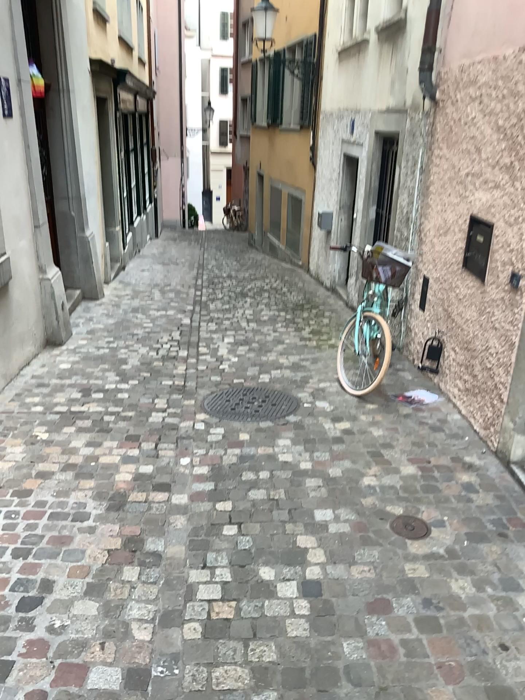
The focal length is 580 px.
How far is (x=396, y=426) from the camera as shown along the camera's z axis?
3.77 meters

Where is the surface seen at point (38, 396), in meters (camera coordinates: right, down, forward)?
(-1.57, 0.38, 4.09)

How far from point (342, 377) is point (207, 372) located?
1083 millimetres

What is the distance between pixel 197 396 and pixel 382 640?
2.47 metres

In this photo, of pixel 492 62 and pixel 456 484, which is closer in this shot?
pixel 456 484

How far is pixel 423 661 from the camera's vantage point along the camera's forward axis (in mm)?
1961

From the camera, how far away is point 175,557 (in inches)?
97.6

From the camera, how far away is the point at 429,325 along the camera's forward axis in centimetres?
467

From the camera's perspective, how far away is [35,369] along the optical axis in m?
4.53

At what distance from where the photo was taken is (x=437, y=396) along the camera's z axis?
4242mm

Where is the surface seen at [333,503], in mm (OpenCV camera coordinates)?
(363, 808, 2928)

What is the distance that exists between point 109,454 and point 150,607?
1.29m

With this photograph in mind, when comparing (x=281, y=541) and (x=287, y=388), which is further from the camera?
(x=287, y=388)

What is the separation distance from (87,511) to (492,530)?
1.89 metres

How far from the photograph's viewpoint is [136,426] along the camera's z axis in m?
3.71

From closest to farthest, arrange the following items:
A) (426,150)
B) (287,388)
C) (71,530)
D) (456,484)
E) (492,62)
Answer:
1. (71,530)
2. (456,484)
3. (492,62)
4. (287,388)
5. (426,150)

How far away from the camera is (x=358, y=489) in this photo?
3.05 m

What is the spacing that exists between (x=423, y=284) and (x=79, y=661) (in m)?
3.80

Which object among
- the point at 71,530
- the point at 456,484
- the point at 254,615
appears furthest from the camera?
the point at 456,484

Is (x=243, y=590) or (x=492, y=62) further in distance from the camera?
(x=492, y=62)

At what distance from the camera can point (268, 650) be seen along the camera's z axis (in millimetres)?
1990

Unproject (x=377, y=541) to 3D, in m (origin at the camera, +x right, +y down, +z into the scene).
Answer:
(0.52, 0.90, 2.62)

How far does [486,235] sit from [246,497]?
2149 mm
